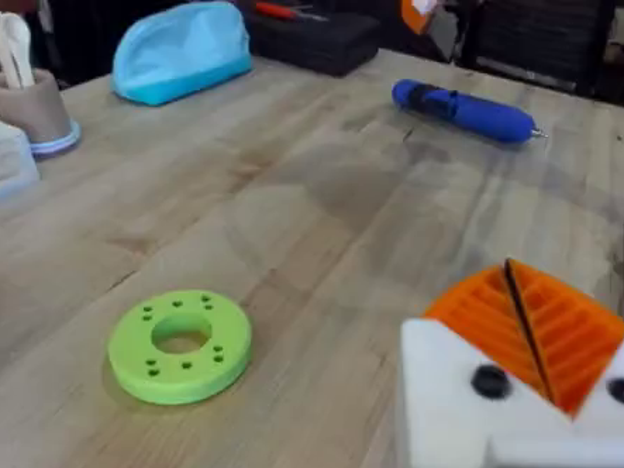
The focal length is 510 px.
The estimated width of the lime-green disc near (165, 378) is 8.6 centimetres.
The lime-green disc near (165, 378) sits 30.8 centimetres from the camera.
